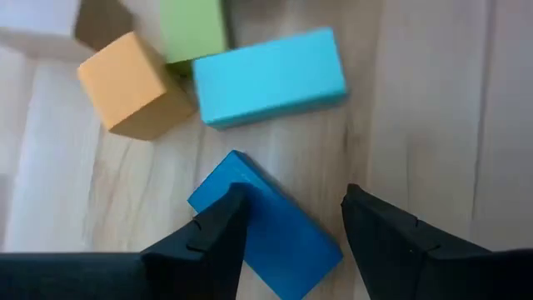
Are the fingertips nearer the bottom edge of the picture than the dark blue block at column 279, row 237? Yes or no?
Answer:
no
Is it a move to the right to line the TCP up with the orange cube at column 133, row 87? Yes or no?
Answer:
no
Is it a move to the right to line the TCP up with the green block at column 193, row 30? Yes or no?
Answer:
no
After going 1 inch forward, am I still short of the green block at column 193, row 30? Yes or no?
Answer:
no
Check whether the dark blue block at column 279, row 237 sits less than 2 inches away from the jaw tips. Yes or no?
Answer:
yes
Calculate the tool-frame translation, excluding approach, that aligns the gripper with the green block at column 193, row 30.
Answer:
1.5 inches to the left / 2.5 inches up
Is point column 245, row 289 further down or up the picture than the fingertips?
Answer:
down
